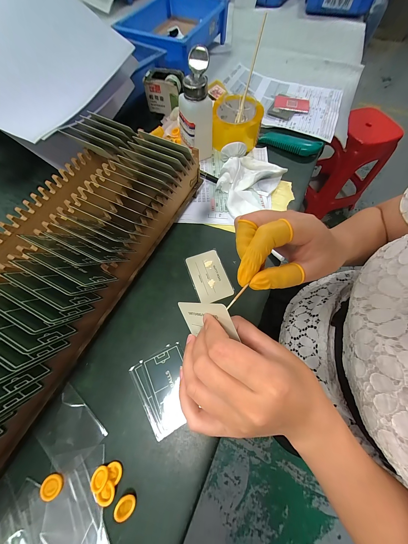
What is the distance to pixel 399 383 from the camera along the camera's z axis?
0.551ft

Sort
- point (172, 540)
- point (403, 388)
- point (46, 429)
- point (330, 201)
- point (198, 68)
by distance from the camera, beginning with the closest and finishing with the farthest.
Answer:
point (403, 388), point (172, 540), point (46, 429), point (198, 68), point (330, 201)

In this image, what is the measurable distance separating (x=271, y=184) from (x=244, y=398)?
38.3 cm

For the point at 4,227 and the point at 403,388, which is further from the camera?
the point at 4,227

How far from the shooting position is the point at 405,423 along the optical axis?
0.16 metres

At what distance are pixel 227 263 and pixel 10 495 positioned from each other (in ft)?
1.23

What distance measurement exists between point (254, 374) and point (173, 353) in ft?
0.54

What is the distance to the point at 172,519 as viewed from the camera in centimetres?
20.4

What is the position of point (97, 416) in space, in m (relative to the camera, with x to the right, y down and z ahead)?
(-0.131, 0.179, 0.240)

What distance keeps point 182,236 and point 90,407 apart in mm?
276

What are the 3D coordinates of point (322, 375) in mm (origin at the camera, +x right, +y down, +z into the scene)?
(186, 163, 305)

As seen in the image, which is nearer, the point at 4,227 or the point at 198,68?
the point at 4,227

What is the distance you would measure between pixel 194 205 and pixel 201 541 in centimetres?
117.5

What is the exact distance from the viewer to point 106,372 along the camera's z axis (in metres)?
0.26

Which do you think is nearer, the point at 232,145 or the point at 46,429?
the point at 46,429

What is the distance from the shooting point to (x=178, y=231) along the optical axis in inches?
13.74

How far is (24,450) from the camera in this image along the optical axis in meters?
0.22

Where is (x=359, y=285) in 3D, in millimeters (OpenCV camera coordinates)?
(194, 17, 241)

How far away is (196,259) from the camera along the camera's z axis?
12.82 inches

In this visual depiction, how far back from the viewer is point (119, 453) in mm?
226

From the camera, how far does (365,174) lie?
4.483 feet

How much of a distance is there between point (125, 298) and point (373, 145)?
1285 mm

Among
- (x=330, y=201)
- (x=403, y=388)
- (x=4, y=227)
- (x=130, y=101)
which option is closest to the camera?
(x=403, y=388)
